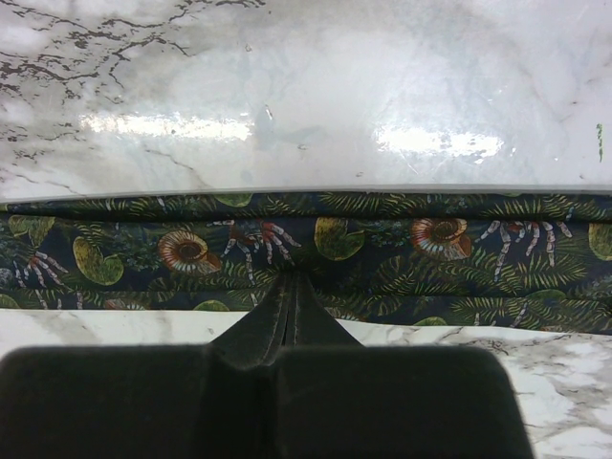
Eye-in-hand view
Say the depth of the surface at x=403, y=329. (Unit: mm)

165 millimetres.

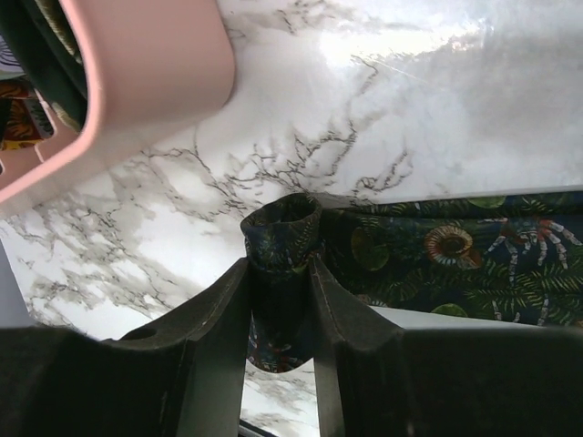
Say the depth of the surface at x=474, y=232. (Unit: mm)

136 millimetres.

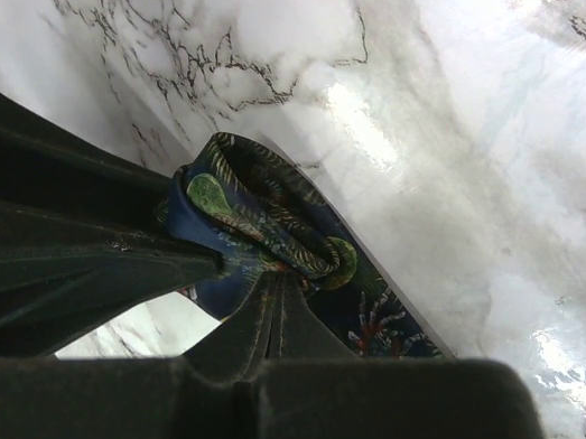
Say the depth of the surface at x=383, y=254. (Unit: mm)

143 millimetres.

